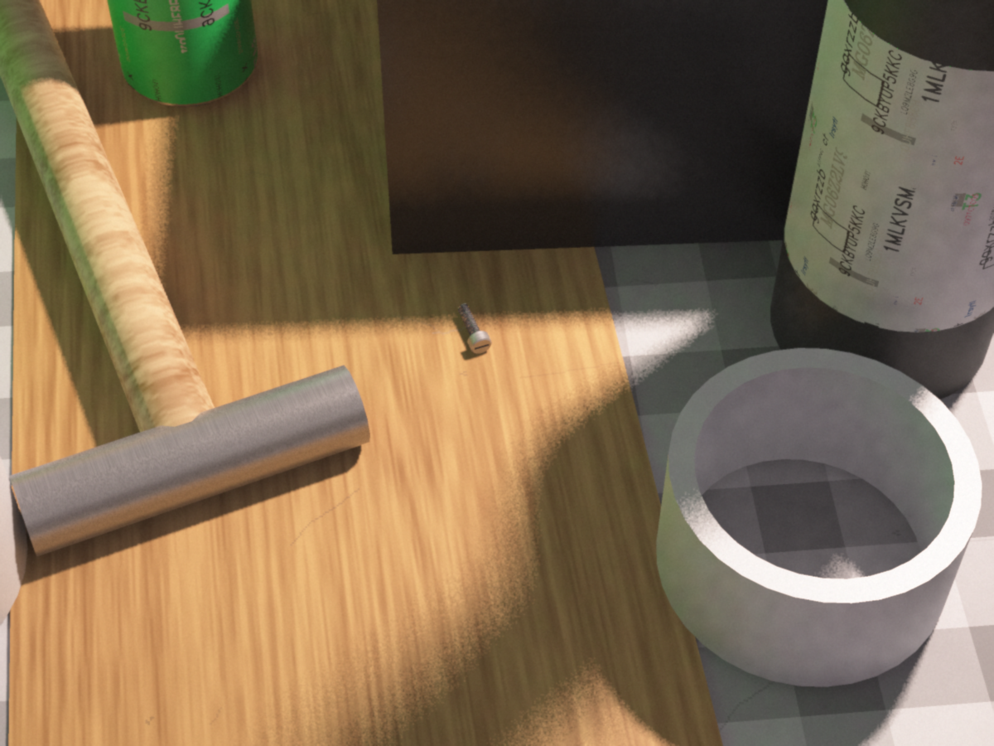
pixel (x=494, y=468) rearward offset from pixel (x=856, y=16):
8.6cm
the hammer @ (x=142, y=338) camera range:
58.6cm
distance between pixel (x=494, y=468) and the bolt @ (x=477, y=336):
5.1cm
